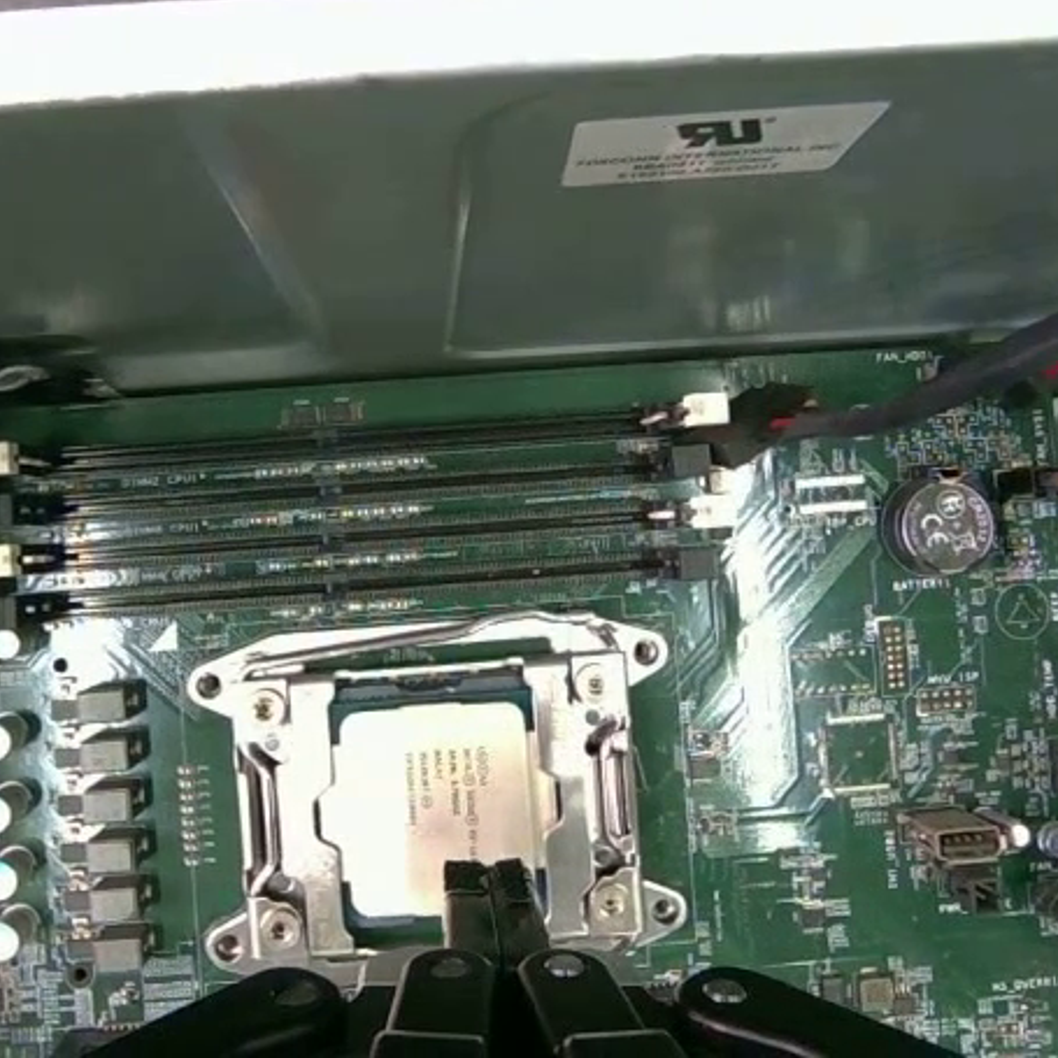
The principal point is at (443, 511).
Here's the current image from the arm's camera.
Query: Along the camera axes (x right, y down, z forward), how far is the round coin battery from the camera in each direction? Give signed values in millimeters.
Result: (106, 3, 196)
